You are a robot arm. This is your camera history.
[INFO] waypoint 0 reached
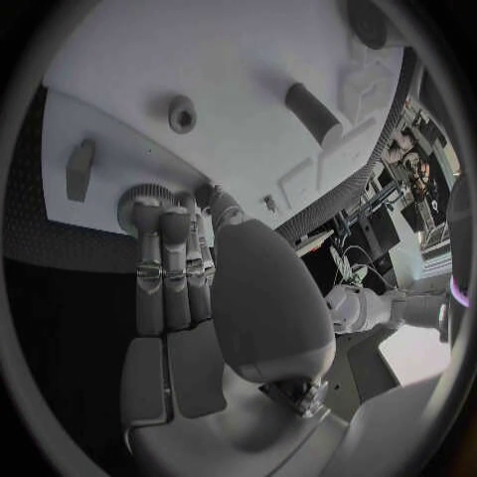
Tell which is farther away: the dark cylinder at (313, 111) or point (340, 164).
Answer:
point (340, 164)
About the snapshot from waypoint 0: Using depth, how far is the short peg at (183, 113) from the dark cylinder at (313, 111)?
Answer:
around 6.7 cm
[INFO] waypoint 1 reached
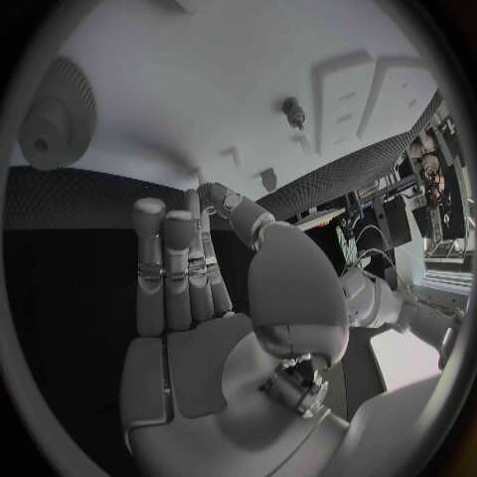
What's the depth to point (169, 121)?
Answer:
around 7.1 cm
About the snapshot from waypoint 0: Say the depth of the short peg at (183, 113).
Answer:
around 4.7 cm
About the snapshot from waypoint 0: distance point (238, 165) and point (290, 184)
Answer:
around 9.1 cm
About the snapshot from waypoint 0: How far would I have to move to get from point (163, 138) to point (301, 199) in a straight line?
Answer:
around 23.0 cm
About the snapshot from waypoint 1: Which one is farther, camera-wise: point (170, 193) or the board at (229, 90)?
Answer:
point (170, 193)
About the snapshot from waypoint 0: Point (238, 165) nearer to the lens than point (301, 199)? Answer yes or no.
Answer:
yes
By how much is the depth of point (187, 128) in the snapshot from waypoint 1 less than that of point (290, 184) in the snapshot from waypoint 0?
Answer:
8.4 cm
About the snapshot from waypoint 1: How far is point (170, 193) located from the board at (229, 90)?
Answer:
around 12.5 cm
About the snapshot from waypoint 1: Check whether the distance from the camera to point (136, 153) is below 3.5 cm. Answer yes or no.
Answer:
no
